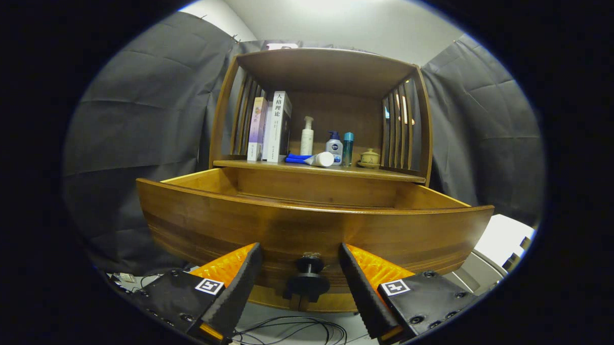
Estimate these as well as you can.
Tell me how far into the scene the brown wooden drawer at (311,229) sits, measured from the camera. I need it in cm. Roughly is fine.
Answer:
about 14 cm
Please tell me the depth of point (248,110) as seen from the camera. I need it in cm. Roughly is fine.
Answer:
about 51 cm
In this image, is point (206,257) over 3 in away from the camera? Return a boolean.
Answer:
true
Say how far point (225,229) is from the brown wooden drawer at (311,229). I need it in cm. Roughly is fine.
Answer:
about 9 cm
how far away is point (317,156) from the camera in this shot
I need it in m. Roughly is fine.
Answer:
about 0.40 m
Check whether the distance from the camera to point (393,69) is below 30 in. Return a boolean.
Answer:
true
